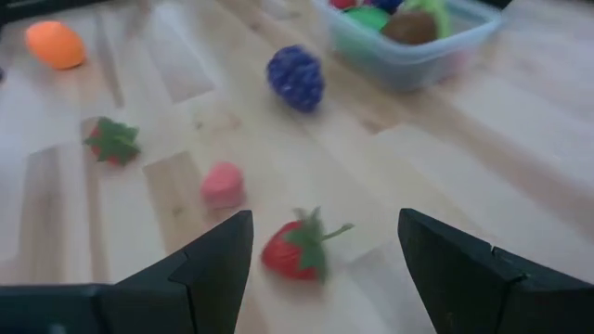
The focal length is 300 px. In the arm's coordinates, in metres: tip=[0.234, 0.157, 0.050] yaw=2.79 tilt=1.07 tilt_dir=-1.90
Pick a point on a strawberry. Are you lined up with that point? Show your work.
Strawberry: at (296, 250)
Spot straight below the gripper: (322, 292)
Gap right in the picture ~ -0.013 m
Gap up in the picture ~ 0.012 m
Picture right, in the arm's axes = (cos(yaw), sin(yaw)) = (cos(2.79), sin(2.79)) = (-0.939, 0.344)
Picture up, in the arm's axes = (-sin(yaw), cos(yaw)) = (-0.344, -0.939)
Move = gap right * picture right + gap up * picture up = -0.013 * (-0.939, 0.344) + 0.012 * (-0.344, -0.939) = (0.008, -0.016) m
Goal = tip + move = (0.234, 0.157) + (0.008, -0.016) = (0.242, 0.141) m
Distance to move = sqrt(0.008**2 + (-0.016)**2) = 0.018 m
Lined up (within 0.02 m)? 0.018 < 0.02, so yes
